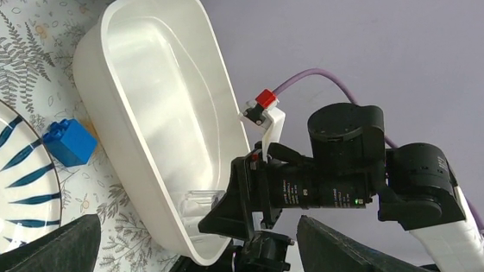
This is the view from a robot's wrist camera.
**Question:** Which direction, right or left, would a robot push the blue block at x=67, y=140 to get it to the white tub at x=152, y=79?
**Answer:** right

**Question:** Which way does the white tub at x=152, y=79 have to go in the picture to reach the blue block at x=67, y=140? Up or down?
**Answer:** down

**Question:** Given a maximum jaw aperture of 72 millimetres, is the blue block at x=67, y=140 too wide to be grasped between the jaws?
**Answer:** no

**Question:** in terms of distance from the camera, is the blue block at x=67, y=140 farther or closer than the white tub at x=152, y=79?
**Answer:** closer

